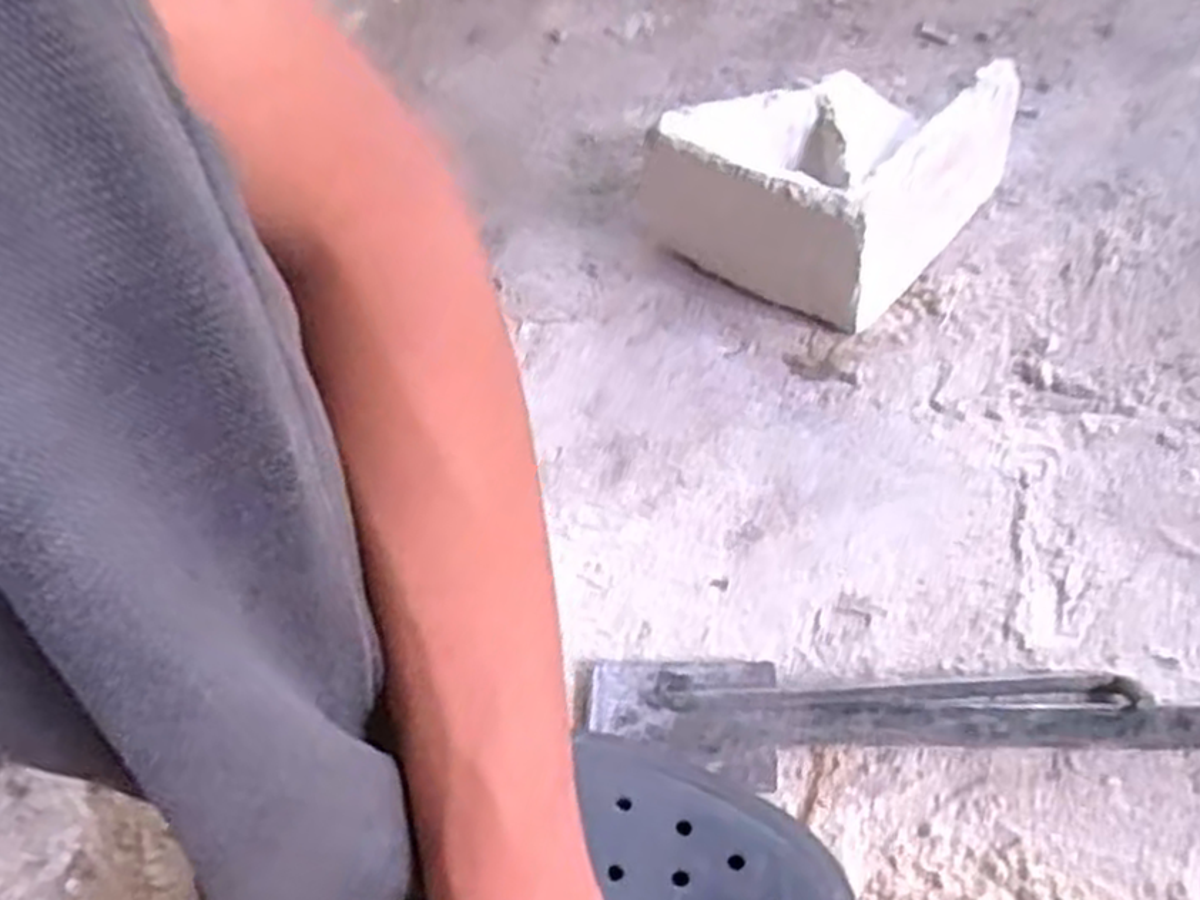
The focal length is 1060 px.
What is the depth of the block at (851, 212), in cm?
73.6
